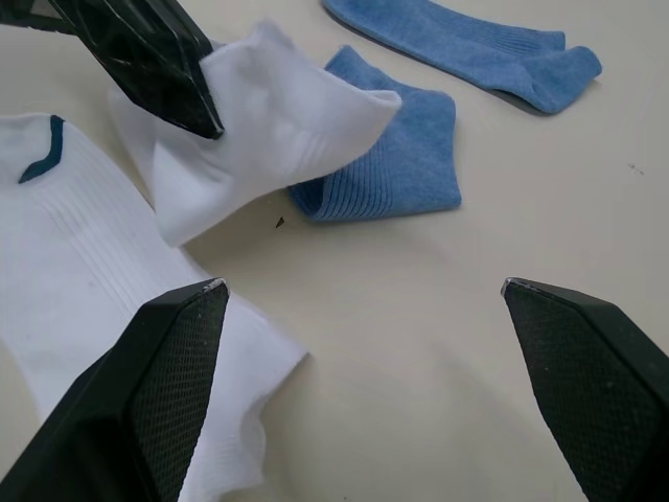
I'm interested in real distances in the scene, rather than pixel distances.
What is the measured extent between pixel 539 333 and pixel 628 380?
2.6 centimetres

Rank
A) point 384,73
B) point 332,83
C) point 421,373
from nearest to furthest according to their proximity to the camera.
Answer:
point 332,83 < point 421,373 < point 384,73

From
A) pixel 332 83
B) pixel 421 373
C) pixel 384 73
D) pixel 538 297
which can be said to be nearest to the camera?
pixel 538 297

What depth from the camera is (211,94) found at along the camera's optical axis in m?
0.135

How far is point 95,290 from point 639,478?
7.48 inches

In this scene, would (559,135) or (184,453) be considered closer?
(184,453)

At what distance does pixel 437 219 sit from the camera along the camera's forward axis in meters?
0.220

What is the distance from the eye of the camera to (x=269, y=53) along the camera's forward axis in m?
0.137

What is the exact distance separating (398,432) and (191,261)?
116 millimetres

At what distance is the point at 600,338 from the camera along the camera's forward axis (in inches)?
2.64

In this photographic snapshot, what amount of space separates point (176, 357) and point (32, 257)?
6.09 inches

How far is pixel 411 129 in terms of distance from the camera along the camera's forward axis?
23.7cm

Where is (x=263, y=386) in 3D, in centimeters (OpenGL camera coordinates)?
(-2.8, -5.5, -16.2)

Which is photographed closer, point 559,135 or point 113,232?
point 113,232

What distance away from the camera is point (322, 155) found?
15.0 centimetres

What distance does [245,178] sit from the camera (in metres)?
0.148

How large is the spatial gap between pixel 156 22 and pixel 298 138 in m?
0.056

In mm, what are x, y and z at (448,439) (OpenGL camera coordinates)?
(44, -74, -158)

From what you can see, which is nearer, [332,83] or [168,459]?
[168,459]

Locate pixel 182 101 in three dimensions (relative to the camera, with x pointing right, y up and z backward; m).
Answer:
(-0.049, 0.047, -0.131)

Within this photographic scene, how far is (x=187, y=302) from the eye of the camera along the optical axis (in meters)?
0.080

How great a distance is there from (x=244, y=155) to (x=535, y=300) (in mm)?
103

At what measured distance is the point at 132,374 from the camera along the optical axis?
6.1cm
